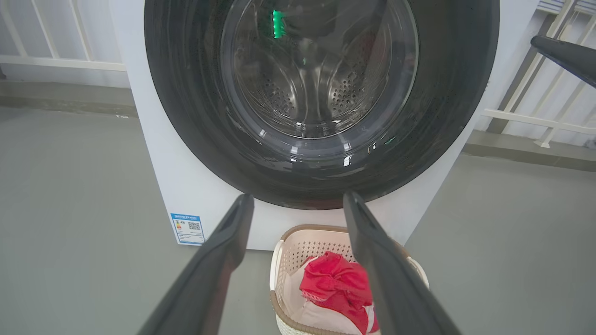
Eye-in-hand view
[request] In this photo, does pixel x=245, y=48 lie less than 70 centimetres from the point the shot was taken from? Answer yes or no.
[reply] Yes.
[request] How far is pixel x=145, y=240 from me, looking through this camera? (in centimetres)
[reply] Roughly 58.9 centimetres.
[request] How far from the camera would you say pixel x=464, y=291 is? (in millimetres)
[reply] Roughly 554 millimetres.
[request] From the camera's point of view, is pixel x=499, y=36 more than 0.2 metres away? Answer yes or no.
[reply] Yes.
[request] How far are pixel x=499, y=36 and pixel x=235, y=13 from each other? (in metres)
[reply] Roughly 0.375 metres.
